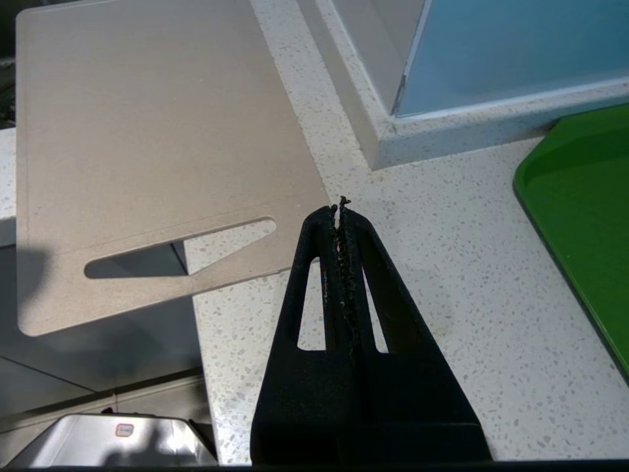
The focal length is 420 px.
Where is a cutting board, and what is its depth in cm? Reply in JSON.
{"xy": [164, 156], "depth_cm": 37.0}
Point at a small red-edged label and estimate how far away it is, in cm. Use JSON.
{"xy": [124, 428], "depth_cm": 87.1}
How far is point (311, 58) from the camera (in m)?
0.434
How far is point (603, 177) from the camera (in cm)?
37.5
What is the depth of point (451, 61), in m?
0.300
